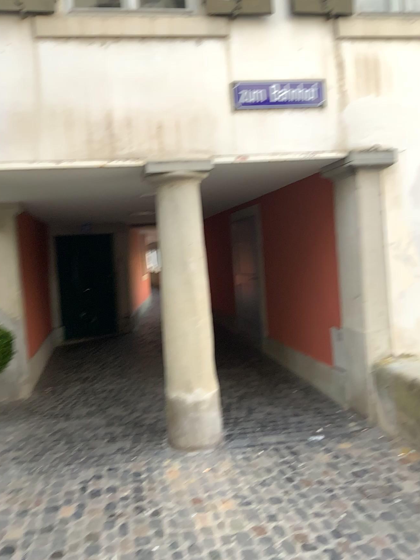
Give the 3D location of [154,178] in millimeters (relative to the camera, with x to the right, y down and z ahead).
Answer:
(-448, -819, 4137)

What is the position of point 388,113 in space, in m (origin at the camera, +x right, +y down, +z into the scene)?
(1.48, -1.38, 4.24)

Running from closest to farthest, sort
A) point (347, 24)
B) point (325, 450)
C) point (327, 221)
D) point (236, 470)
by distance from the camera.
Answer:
point (236, 470), point (325, 450), point (347, 24), point (327, 221)

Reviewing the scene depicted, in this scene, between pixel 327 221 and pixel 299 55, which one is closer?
pixel 299 55

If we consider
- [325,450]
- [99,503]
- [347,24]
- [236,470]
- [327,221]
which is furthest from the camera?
[327,221]

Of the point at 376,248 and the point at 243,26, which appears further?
the point at 376,248

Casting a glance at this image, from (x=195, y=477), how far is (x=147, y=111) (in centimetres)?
267

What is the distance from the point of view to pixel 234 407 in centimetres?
493

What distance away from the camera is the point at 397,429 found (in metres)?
3.85

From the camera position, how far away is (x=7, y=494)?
346 centimetres

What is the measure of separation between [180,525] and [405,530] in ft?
4.03

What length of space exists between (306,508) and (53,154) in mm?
2922

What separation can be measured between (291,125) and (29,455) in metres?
3.34

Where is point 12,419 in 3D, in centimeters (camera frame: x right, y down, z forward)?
(-187, 132, 489)

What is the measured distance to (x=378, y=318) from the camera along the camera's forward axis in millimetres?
4307

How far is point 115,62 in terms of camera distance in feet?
12.5

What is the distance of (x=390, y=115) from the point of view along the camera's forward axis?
13.9 ft

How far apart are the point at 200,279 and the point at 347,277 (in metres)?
1.31

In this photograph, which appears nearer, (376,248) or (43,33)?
(43,33)

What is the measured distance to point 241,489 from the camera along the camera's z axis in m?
3.34

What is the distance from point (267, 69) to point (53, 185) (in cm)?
202

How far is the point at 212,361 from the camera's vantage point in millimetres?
4208

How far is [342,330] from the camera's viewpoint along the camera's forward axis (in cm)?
456
